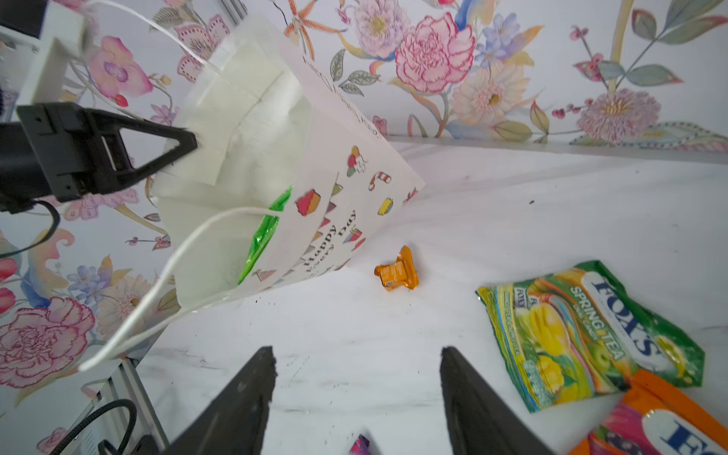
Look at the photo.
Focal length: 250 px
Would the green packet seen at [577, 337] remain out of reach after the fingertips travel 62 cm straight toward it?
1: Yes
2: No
2
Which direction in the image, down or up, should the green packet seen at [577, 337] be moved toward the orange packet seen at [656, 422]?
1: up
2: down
2
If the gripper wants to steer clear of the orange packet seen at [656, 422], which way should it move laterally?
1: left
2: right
1
